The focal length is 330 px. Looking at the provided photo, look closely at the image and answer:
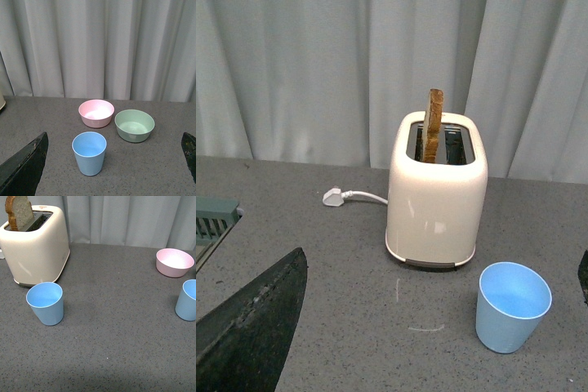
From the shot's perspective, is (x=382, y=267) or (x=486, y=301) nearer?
(x=486, y=301)

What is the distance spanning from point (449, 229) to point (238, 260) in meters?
0.308

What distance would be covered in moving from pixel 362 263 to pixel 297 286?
39.4 cm

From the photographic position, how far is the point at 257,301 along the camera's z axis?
0.247 feet

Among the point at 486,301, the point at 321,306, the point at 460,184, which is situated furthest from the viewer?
the point at 321,306

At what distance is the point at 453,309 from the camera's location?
0.415 metres

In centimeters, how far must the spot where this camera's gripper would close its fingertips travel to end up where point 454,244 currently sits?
34.6

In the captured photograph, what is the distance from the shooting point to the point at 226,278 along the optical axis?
0.454 metres

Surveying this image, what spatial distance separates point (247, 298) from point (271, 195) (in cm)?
58.5

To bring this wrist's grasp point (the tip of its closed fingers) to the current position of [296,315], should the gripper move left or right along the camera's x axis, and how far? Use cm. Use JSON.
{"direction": "left", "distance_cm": 4.2}

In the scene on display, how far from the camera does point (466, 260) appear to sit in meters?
0.463

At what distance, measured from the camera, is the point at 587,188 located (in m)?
0.685

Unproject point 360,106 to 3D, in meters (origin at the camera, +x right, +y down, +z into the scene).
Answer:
(-0.062, -0.179, 0.660)

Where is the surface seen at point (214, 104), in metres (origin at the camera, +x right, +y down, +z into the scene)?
(-0.359, -0.186, 0.680)

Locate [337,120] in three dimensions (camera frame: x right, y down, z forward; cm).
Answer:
(-11.2, -15.4, 67.6)

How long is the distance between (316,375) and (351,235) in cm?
22.8

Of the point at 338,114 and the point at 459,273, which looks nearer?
the point at 459,273

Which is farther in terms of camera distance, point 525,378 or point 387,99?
point 387,99

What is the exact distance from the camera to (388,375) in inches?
13.52

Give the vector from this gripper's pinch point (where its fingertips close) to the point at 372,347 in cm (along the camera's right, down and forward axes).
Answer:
(-3.7, 15.0, 26.9)

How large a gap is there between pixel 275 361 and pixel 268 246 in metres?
0.454

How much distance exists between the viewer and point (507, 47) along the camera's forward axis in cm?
55.8

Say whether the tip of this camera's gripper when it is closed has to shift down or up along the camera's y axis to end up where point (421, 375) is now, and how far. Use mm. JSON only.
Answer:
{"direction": "down", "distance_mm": 170}

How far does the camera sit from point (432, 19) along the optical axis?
0.548 m

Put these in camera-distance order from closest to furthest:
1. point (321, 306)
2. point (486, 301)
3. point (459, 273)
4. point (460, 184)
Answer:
1. point (486, 301)
2. point (460, 184)
3. point (321, 306)
4. point (459, 273)

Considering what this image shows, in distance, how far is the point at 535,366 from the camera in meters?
0.353

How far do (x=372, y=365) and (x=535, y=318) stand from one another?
0.588 ft
